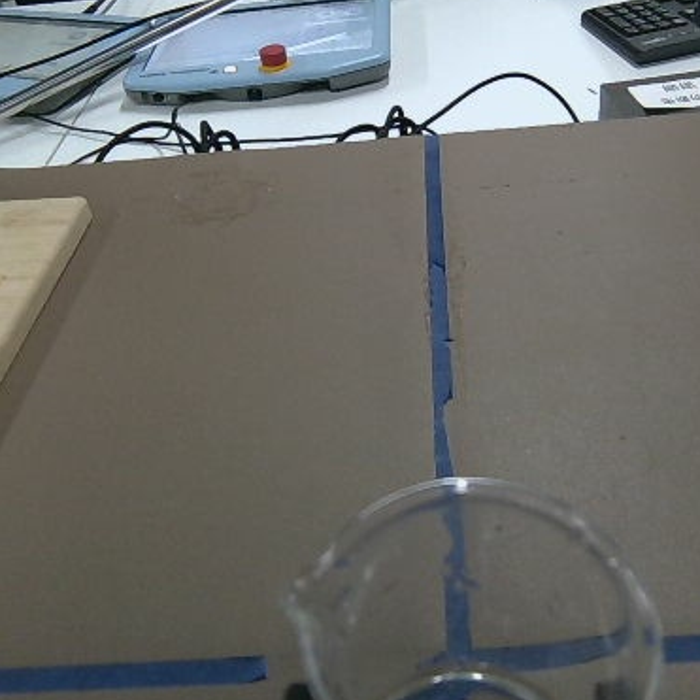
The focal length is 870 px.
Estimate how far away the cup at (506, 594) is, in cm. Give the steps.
Physical size: about 13.5 cm
Edge pixels: (287, 594), (644, 594)
Size in the image = 644 - 287 = 357 px
Distance from the camera = focal length * physical size / size in the image = 870 * 13.5 / 357 = 32.9 cm
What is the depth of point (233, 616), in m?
0.343
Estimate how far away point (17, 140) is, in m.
0.930
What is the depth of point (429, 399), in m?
0.428
